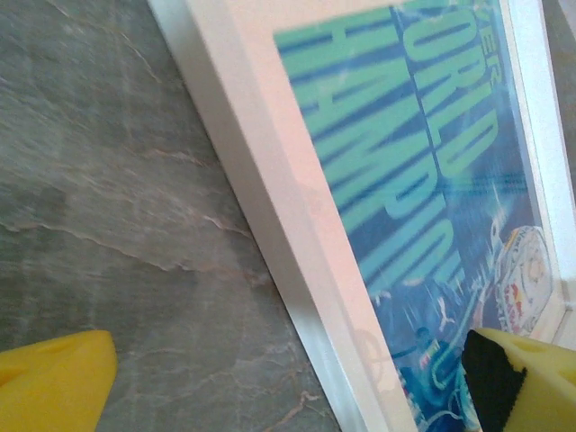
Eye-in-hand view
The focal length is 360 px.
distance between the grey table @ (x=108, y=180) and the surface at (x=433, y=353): 21.2 cm.
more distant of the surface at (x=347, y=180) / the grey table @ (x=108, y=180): The surface at (x=347, y=180).
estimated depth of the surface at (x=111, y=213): 12.3 cm.
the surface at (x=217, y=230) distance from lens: 14.8 cm.
